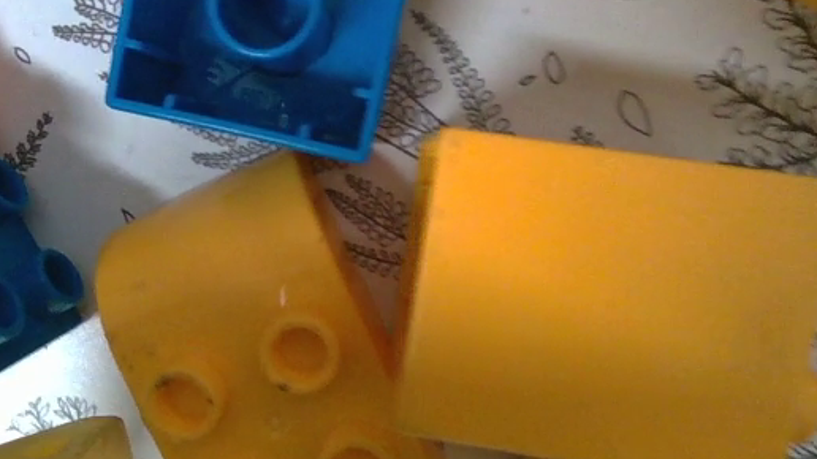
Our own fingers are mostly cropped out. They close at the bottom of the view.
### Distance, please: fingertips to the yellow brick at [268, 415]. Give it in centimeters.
2.0 centimeters

